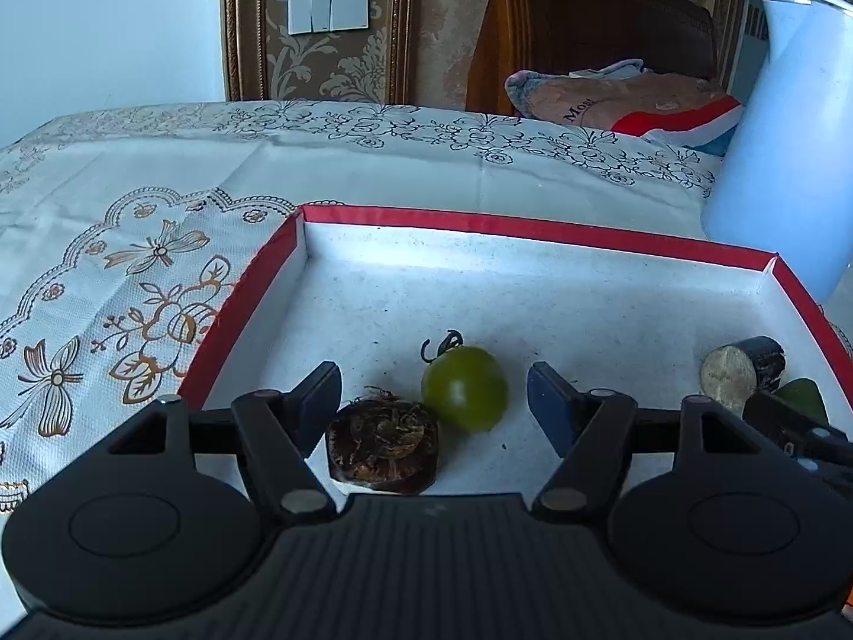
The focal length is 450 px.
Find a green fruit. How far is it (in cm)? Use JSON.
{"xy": [464, 387], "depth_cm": 15.8}
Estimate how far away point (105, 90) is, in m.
0.624
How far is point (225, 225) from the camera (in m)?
0.282
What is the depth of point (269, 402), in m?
0.096
